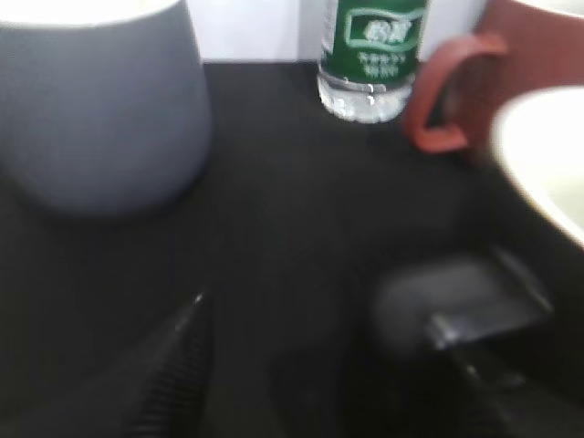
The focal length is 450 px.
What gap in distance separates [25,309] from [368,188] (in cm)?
15.2

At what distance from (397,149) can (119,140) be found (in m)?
0.15

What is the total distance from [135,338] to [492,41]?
191 mm

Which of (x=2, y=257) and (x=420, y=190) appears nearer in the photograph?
(x=2, y=257)

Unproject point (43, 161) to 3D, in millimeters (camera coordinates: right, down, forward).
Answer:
(-90, -15, 164)

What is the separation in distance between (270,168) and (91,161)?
90 millimetres

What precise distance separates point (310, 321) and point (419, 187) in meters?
0.10

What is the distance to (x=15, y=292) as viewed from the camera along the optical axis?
0.17 meters

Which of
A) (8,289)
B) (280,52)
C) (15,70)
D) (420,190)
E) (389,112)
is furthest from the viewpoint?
(280,52)

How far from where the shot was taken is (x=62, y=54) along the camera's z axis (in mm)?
141

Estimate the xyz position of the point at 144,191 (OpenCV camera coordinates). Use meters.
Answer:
(-0.060, -0.005, 0.183)

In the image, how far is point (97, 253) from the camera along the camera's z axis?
181mm

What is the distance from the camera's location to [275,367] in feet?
0.48

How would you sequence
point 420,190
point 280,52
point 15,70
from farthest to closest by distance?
1. point 280,52
2. point 420,190
3. point 15,70

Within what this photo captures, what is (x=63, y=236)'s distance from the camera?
18.7 cm

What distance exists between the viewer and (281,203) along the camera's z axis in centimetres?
20.9

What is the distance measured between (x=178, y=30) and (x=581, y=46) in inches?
6.33

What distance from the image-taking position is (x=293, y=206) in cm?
20.8

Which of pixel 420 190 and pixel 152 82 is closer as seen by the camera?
pixel 152 82

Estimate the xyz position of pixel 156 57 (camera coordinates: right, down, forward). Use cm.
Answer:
(-4.8, -5.2, 16.1)

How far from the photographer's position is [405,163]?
238mm

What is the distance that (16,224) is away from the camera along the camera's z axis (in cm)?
19.2
